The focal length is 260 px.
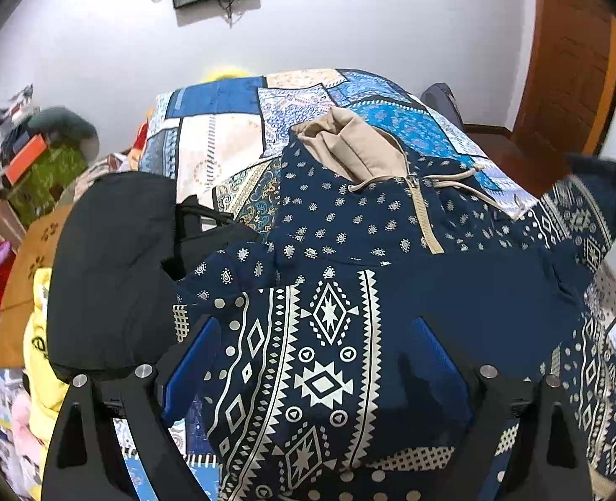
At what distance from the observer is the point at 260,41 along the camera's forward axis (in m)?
0.946

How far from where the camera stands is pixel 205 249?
25.1 cm

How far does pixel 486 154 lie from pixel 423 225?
1.687 metres

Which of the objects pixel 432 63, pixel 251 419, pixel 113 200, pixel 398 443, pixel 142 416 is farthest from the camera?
pixel 432 63

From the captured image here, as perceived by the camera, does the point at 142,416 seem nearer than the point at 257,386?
Yes

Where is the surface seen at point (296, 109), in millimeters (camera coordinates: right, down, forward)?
(-29, -317, 515)

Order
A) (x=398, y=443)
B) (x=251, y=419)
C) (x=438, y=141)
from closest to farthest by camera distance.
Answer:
(x=398, y=443)
(x=251, y=419)
(x=438, y=141)

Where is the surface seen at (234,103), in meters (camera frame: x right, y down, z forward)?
(-0.164, -0.322, 0.484)

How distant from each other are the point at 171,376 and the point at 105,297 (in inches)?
7.02

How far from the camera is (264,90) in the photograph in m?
0.543

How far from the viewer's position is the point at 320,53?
3.433 ft

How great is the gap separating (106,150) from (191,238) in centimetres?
153.3

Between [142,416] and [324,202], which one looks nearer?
[142,416]

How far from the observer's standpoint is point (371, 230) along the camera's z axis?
23.6 centimetres

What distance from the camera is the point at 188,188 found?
0.405 m

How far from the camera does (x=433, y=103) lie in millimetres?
1171

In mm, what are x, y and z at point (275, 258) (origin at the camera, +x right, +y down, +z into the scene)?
(-27, 7, 215)

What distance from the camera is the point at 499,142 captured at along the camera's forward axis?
1455 mm

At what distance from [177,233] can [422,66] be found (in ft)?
5.270

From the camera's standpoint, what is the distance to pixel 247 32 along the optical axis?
893 mm

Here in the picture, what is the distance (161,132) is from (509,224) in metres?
0.614

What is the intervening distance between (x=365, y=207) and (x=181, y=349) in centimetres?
21.6

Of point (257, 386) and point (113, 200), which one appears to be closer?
point (257, 386)
